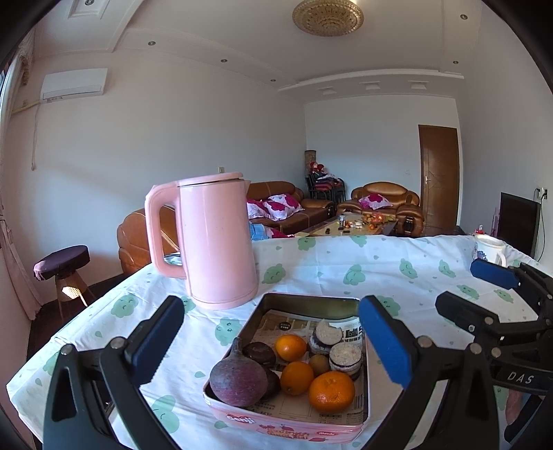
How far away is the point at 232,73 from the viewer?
2.69m

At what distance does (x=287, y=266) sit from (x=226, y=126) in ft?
9.90

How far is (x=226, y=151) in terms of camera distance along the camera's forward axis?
2907 millimetres

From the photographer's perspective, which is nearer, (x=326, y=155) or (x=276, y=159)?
(x=276, y=159)

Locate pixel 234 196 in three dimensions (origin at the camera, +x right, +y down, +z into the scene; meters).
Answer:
(-0.058, -0.066, 0.335)

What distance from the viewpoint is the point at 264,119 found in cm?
344.3

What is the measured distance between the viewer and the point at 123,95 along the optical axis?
154.9cm

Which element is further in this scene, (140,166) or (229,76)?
(229,76)

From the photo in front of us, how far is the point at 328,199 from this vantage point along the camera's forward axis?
408.7 cm

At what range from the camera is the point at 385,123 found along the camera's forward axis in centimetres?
342.4

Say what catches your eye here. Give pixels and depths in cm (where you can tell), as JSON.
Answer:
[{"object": "pink kettle", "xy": [216, 239], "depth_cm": 33.6}, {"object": "white cloth", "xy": [346, 256], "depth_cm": 46.7}, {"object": "pink tin", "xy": [287, 426]}]

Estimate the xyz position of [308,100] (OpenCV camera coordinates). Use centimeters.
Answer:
(87.3, -315.4, 410.2)

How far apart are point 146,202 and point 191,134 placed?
2624 millimetres

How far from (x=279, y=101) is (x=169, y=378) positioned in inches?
179.78

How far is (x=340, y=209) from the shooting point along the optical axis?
11.459ft

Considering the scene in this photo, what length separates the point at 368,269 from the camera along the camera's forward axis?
43.8 centimetres

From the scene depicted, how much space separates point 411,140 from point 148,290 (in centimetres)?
465.1

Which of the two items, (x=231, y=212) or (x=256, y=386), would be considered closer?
(x=256, y=386)
